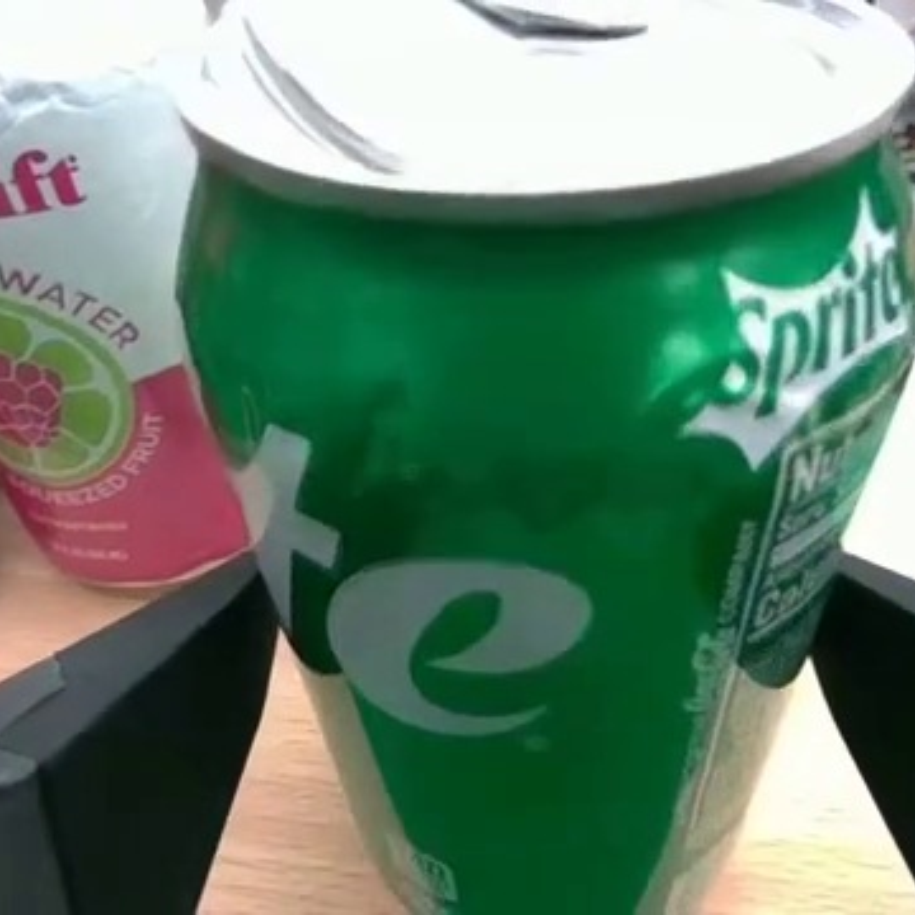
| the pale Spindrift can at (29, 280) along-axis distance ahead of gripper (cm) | 3.2 |
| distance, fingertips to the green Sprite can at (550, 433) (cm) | 5.4 |
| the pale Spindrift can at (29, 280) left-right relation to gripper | left |
